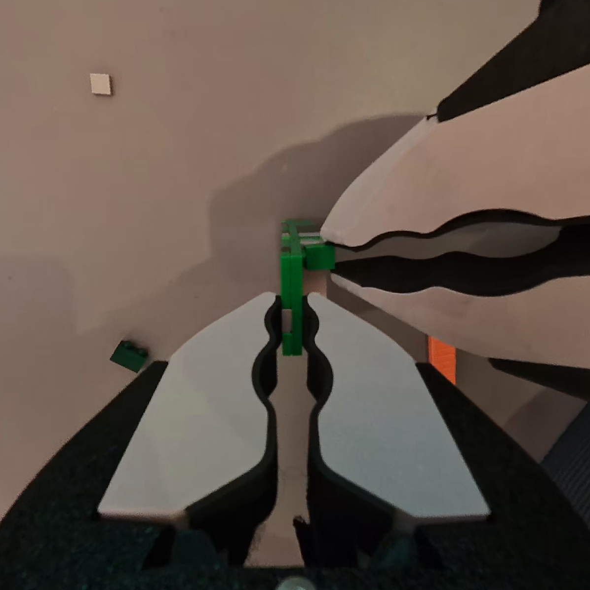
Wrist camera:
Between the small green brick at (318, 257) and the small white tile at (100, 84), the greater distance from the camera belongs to the small white tile.
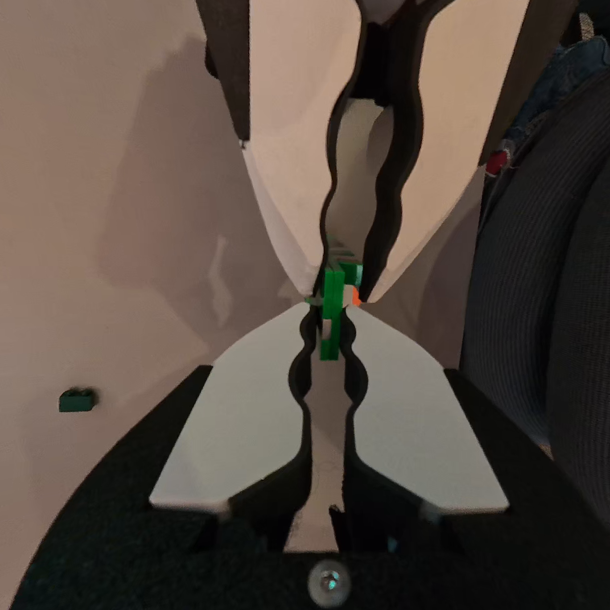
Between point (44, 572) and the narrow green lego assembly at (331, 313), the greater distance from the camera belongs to the narrow green lego assembly at (331, 313).
